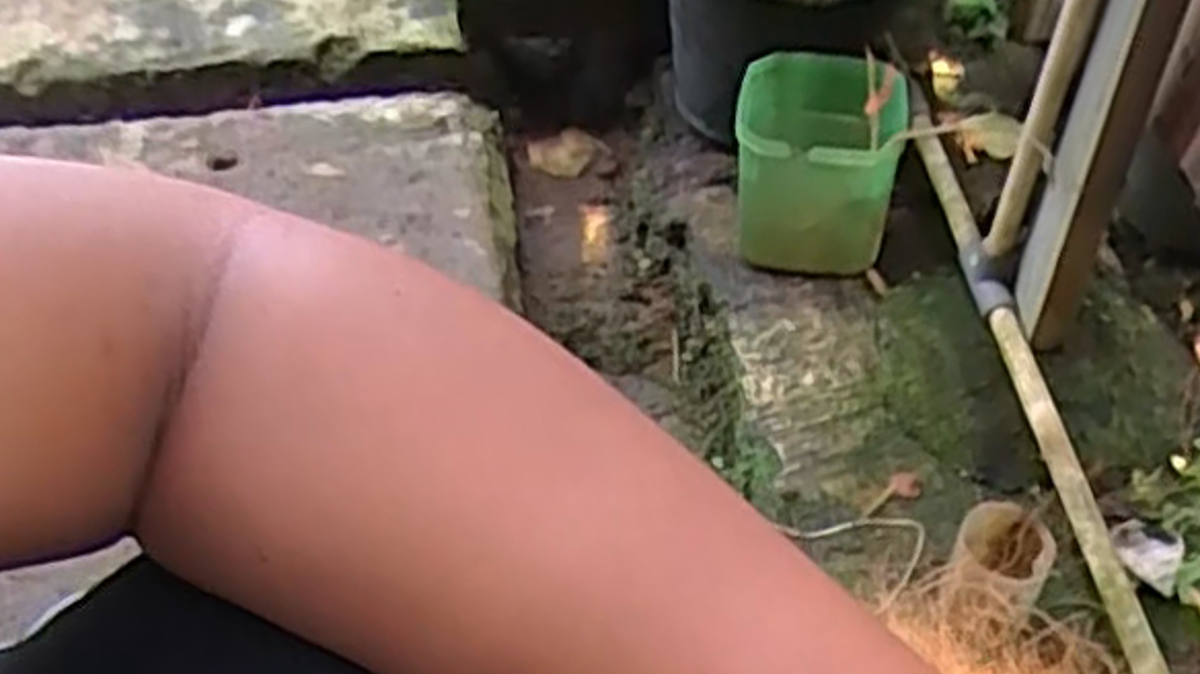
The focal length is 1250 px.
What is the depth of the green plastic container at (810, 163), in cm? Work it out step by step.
Edges: (824, 53), (824, 276)
Real span: about 20.6 cm
Apparent span = 276 - 53 = 223 px
Distance = focal length * real span / apparent span = 1250 * 20.6 / 223 = 115.5 cm
